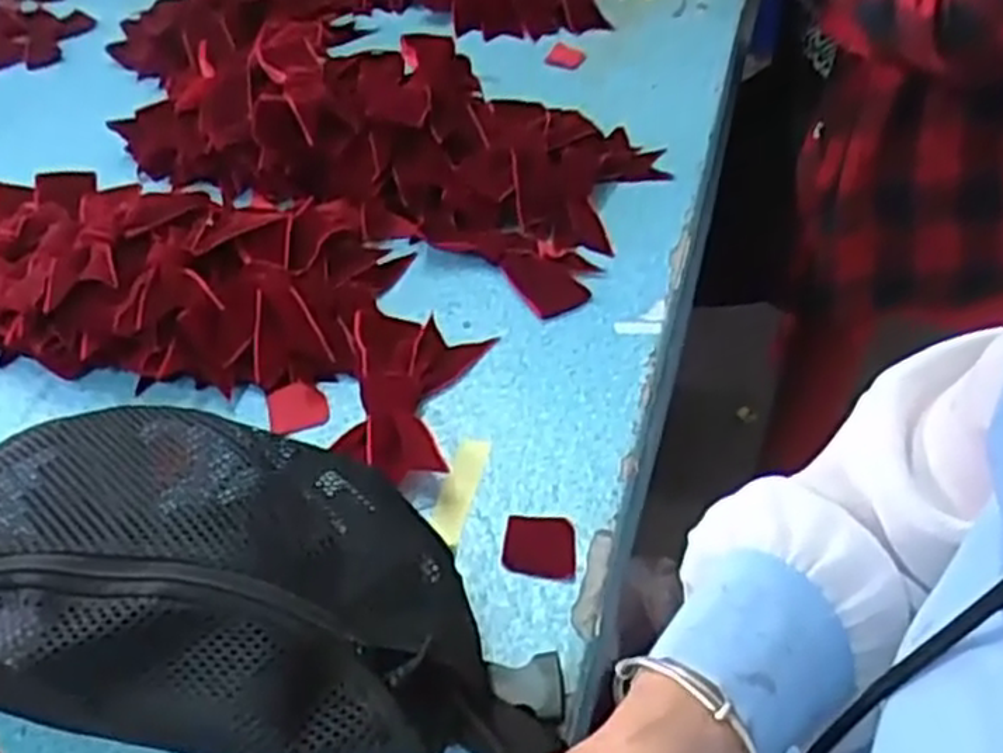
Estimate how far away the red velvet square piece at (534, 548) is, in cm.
45.3
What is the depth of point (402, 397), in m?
0.516
